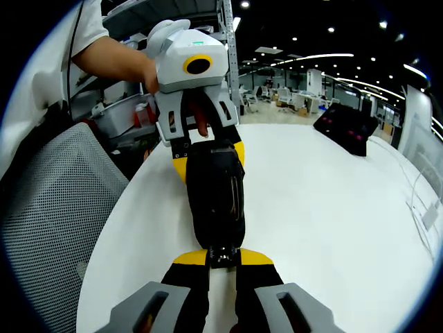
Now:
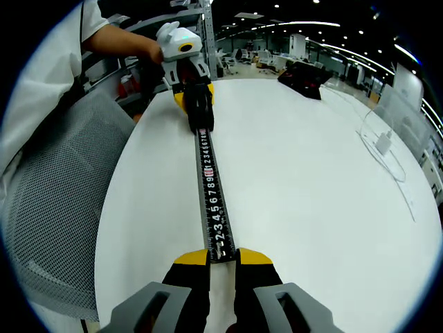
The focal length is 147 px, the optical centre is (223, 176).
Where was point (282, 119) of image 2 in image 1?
[341, 210]
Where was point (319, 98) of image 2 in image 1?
[364, 155]
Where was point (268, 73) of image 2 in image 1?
[288, 112]
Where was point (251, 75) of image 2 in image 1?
[271, 115]
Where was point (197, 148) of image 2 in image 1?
hidden
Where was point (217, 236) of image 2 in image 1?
out of view
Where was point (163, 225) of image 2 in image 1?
out of view
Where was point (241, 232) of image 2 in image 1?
out of view
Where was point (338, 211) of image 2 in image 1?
out of view
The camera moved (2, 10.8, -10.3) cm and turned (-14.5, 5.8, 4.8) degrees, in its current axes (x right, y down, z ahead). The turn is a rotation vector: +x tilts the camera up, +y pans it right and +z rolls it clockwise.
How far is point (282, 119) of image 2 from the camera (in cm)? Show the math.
In image 1: (341, 210)
Lens distortion: too large to triangulate
Estimated depth ≈ 26.6 cm
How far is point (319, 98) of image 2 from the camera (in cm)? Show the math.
In image 1: (364, 155)
Lens distortion: too large to triangulate
Estimated depth ≈ 36.2 cm
